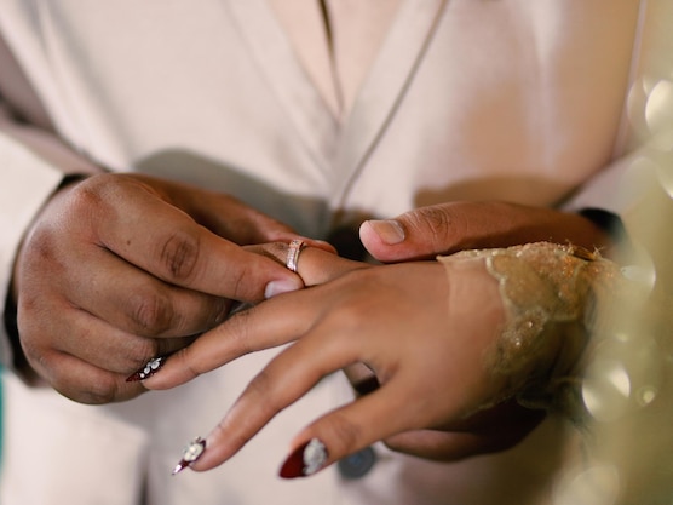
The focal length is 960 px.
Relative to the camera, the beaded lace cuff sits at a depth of 0.391 m.
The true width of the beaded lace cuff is 0.068 m.
